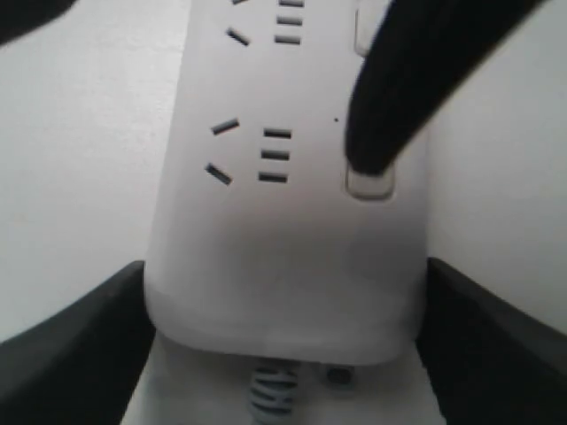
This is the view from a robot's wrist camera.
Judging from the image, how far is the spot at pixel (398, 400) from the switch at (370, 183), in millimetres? 68 mm
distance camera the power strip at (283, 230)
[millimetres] 108 mm
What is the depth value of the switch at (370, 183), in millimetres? 112 mm
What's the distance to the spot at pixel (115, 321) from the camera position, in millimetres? 95 mm
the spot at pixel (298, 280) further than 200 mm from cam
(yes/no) no
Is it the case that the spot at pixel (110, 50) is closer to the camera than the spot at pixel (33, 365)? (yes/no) no
